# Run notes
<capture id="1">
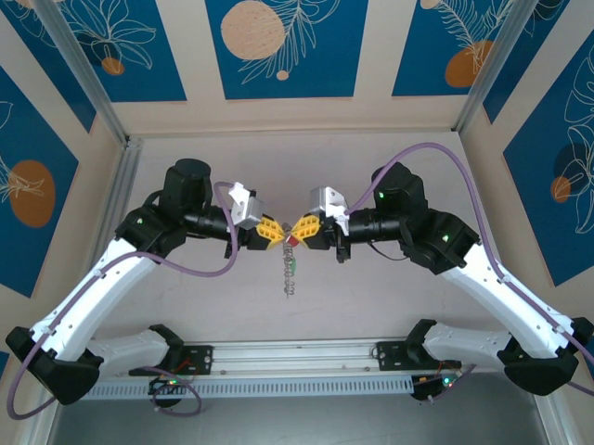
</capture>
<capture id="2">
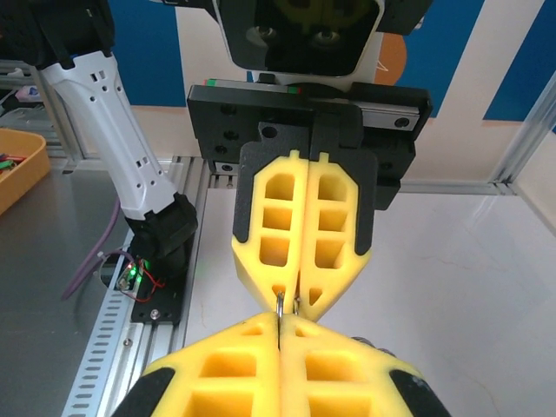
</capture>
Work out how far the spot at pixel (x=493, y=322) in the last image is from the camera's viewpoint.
52.9cm

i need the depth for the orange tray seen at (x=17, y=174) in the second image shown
61.7cm

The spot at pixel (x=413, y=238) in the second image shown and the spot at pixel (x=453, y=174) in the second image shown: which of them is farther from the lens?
the spot at pixel (x=453, y=174) in the second image shown

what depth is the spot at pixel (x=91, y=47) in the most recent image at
35.0cm

